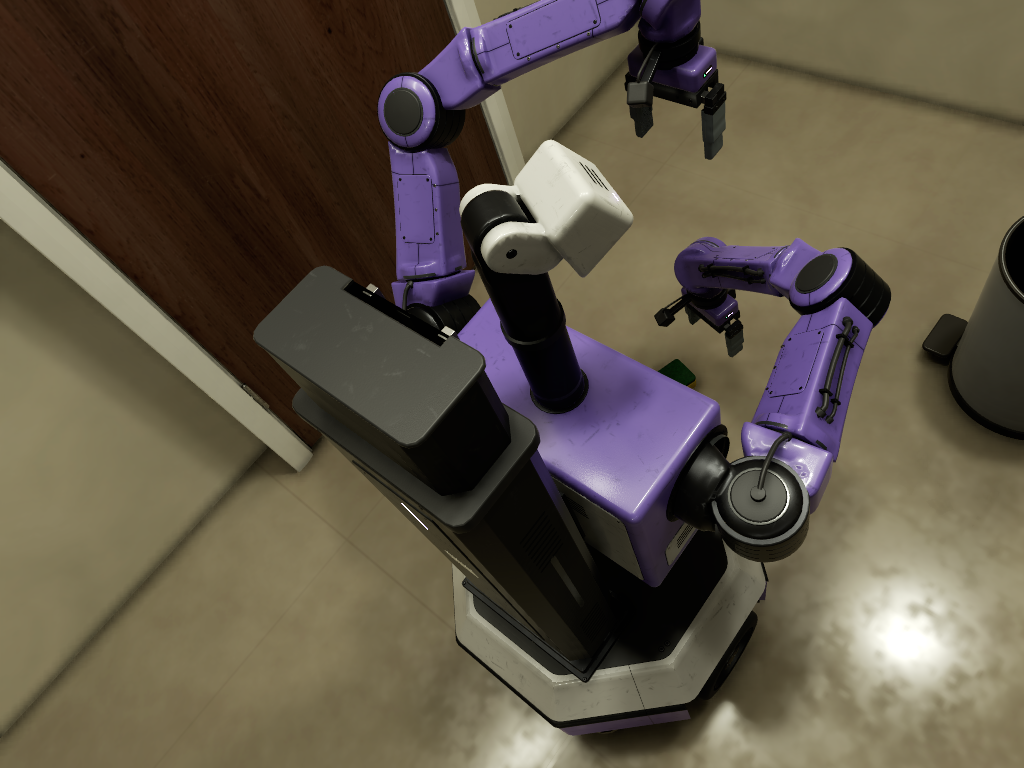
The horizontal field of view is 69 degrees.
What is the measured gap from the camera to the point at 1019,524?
1256 millimetres

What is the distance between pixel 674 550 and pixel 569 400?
0.816 feet

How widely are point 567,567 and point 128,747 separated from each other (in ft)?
3.766

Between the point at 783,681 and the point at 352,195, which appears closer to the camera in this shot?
the point at 783,681

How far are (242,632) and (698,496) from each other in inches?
43.77

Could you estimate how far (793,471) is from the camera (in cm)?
77.8

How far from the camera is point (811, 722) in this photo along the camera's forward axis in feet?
3.885

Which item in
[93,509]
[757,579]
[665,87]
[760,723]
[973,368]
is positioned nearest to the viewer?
[665,87]

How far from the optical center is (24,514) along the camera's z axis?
53.35 inches

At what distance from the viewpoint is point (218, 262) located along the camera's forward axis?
1309 mm

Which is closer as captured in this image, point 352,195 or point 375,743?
point 375,743

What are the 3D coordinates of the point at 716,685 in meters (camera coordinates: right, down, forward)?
(0.329, 0.485, 1.195)

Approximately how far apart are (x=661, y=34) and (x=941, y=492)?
966 millimetres

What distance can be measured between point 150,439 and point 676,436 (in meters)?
1.139

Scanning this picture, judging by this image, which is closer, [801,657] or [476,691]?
[801,657]

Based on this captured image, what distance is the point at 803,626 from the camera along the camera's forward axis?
1.259 m

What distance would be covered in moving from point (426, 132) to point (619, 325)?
0.845m

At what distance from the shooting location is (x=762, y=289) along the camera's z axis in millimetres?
1039

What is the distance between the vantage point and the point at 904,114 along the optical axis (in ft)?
5.840

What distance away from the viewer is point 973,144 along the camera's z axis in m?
1.684

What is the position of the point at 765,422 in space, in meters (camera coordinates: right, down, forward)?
(0.278, 0.042, 0.815)

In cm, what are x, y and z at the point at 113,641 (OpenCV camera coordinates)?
(-84.9, 54.8, 158.4)

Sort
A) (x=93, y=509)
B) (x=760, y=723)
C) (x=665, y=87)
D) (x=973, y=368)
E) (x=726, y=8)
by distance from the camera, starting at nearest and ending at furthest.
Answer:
(x=665, y=87) → (x=760, y=723) → (x=973, y=368) → (x=93, y=509) → (x=726, y=8)
